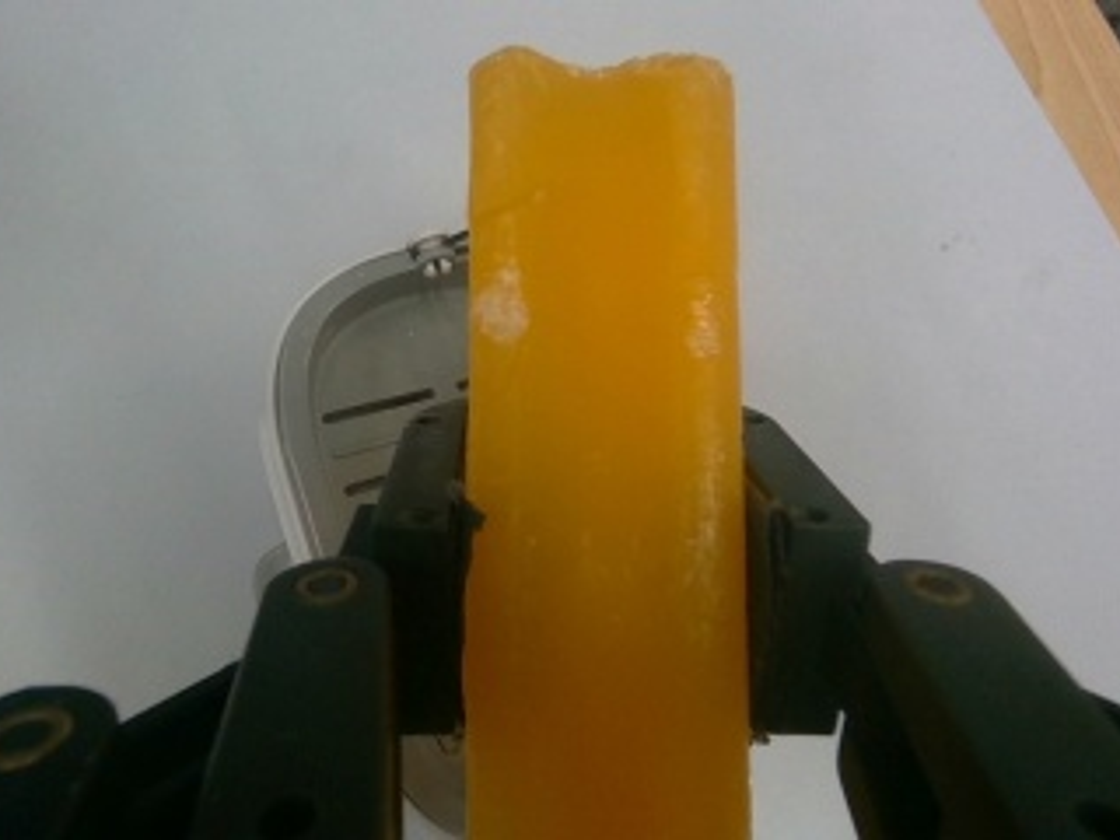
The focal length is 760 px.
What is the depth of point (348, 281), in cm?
16.2
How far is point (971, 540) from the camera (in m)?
0.21
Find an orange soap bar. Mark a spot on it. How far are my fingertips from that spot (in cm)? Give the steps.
Where the fingertips would meet: pixel (580, 463), depth ≈ 11.2 cm
Orange soap bar: pixel (607, 614), depth ≈ 8.0 cm
Forward = object depth - fingertip depth = 8.0 - 11.2 = -3.2 cm
Right of the fingertips ≈ 0.0 cm
Down from the fingertips ≈ 1.4 cm
Distance = √(forward² + right² + down²) = √((-3.2)² + 0.0² + 1.4²) = 3.5 cm
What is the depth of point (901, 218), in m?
0.23
